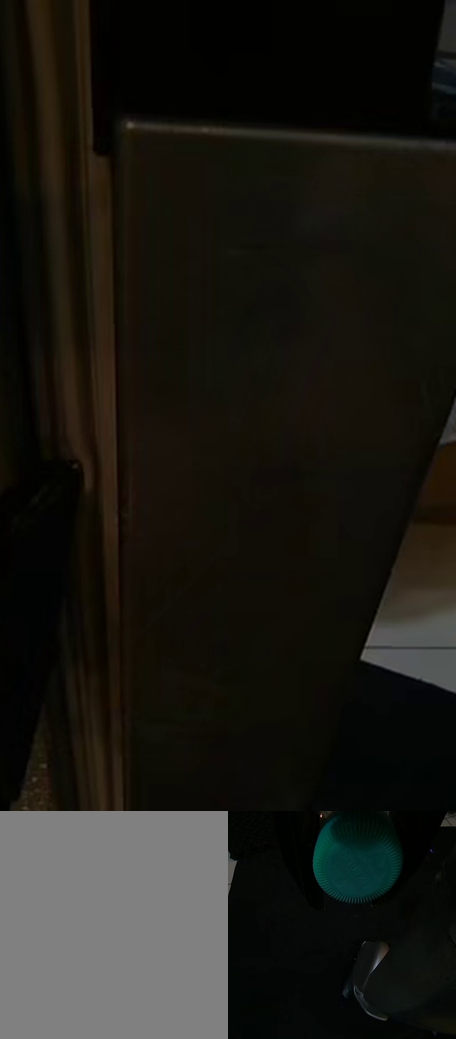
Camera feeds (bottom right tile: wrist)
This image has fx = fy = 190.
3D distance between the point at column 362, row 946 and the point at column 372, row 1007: 0.130 meters.
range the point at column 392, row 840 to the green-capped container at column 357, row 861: 0.013 meters.
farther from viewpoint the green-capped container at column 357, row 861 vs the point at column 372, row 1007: The point at column 372, row 1007.
